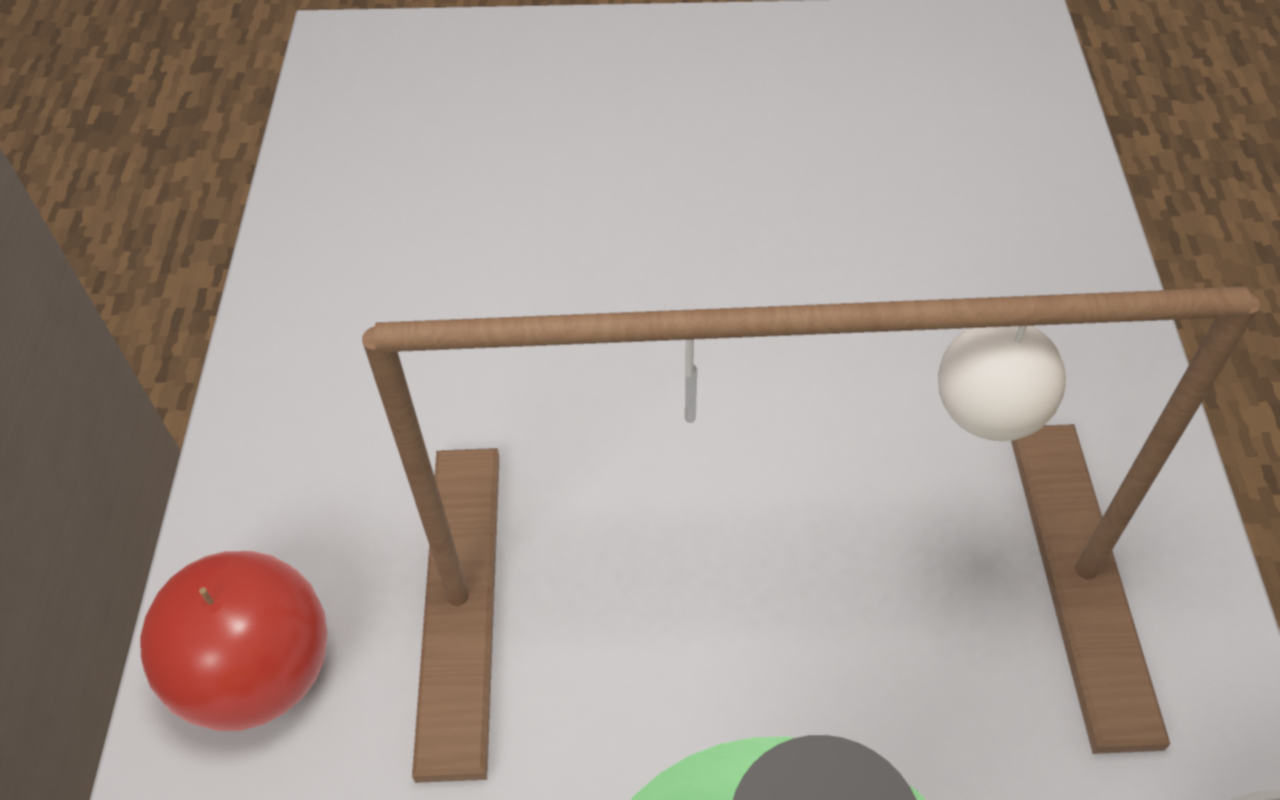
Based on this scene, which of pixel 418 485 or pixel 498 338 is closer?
pixel 498 338

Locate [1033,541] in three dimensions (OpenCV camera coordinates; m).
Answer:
(0.183, 0.066, 0.564)

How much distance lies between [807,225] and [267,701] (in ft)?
1.264

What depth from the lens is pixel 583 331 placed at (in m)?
0.388

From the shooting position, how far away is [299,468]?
0.597 metres

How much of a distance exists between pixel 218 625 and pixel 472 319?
0.180 m

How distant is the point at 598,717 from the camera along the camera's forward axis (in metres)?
0.519

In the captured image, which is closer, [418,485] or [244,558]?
[418,485]

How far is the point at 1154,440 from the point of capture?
0.455 m

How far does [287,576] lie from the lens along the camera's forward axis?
499mm

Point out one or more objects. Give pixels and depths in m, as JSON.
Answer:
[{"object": "ball", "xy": [1001, 382], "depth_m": 0.402}]

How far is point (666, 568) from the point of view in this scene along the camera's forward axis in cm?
56.0

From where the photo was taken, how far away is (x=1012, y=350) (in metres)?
0.403

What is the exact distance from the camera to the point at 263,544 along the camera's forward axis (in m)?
0.572

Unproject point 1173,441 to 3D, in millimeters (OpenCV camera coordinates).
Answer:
(198, 15, 450)

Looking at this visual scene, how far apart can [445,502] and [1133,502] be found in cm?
30.1

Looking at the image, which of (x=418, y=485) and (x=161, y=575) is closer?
(x=418, y=485)

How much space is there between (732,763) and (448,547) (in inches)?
10.61
